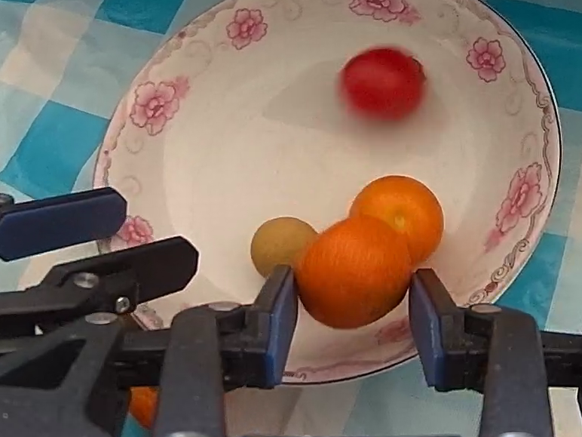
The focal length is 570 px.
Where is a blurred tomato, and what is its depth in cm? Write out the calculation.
Pixel: (384, 83)
Opposite edges: (338, 85), (427, 85)
Size in the image = 427 - 338 = 89 px
Real size: about 3.6 cm
Distance from the camera = focal length * real size / size in the image = 570 * 3.6 / 89 = 23.1 cm
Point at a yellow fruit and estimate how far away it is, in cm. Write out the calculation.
Pixel: (280, 241)
Opposite edges: (257, 270), (299, 219)
Size in the image = sqrt((299 - 257)^2 + (270 - 219)^2) = 66 px
Real size: about 2.4 cm
Distance from the camera = focal length * real size / size in the image = 570 * 2.4 / 66 = 20.7 cm
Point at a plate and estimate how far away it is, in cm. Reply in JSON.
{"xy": [210, 79], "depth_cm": 25.9}
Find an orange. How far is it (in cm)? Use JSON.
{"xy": [355, 279], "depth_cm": 13.2}
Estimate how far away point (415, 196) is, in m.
0.182
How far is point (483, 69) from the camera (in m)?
0.226
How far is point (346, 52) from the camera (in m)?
0.254
